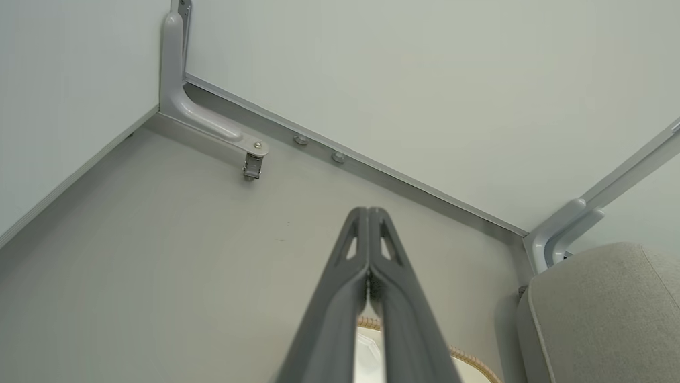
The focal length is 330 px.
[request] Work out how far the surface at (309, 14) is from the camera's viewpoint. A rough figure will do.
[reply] 23 inches
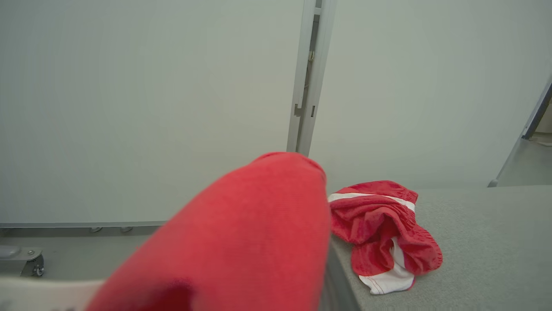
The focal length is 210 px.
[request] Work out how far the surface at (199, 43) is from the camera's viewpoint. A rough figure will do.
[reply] 20 inches
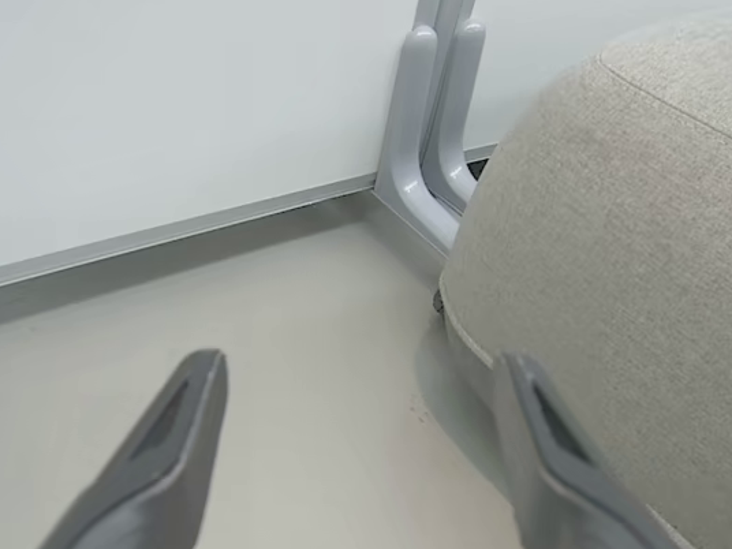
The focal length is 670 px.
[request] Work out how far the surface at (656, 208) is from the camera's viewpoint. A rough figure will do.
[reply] 14 inches
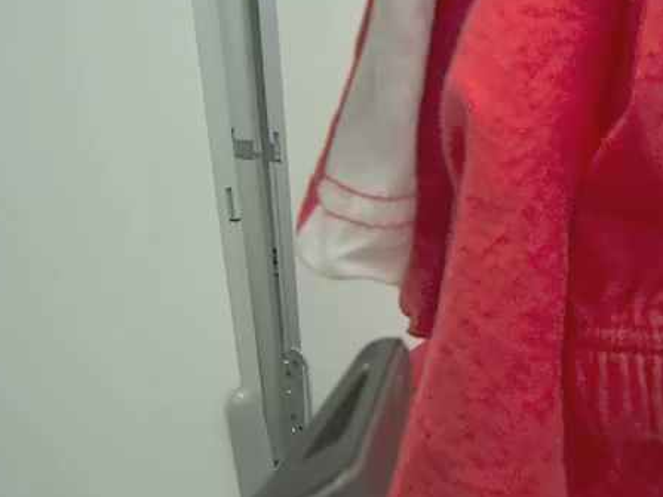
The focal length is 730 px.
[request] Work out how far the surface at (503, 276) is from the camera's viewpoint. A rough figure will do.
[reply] 5 inches
